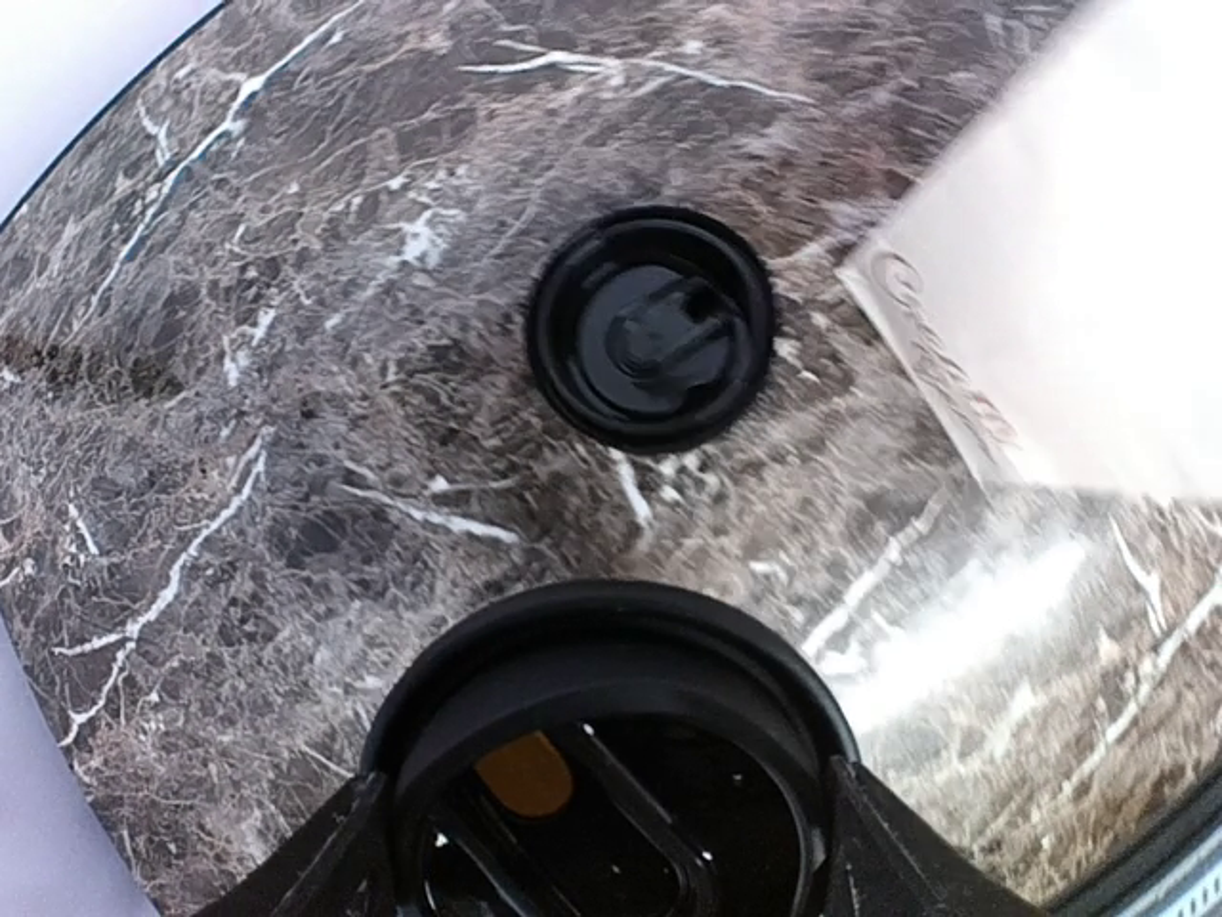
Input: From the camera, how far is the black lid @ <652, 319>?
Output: It's about 9.4 inches away.
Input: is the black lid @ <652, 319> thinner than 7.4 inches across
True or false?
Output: true
